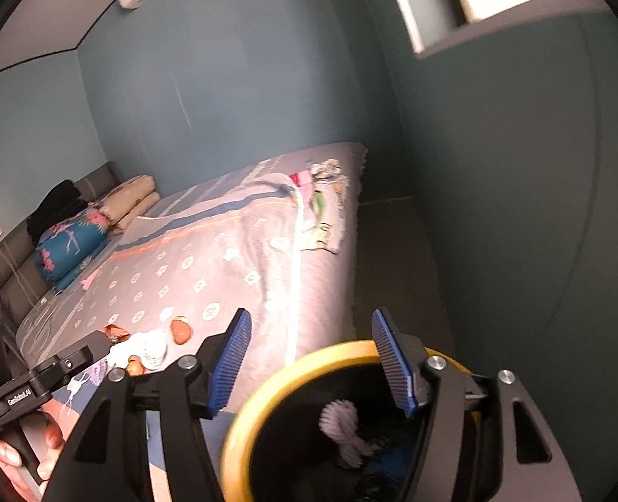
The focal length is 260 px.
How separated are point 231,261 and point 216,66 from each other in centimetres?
153.9

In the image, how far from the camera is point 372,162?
156.9 centimetres

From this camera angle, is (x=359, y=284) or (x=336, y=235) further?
(x=359, y=284)

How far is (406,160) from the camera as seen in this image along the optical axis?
4.916 feet

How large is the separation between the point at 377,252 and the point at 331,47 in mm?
1251

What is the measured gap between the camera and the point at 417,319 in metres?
0.860

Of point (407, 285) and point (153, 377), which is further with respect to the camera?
point (407, 285)

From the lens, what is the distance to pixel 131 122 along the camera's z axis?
5.479ft

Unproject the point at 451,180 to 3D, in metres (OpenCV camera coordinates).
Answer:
(0.398, -0.195, 0.612)

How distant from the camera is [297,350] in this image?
0.385 m

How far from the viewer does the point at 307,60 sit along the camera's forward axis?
1241 millimetres

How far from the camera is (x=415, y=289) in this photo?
0.983 meters

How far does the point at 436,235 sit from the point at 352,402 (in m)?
0.899

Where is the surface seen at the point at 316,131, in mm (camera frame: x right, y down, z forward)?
(48, -774, 1520)

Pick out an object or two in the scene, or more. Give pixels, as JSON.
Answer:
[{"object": "headboard", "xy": [17, 260]}, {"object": "teal floral pillow", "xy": [68, 247]}]

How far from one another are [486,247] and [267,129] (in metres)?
1.548

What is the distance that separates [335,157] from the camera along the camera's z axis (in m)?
1.264

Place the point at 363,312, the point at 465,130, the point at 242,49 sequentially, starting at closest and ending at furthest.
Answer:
the point at 465,130 < the point at 363,312 < the point at 242,49
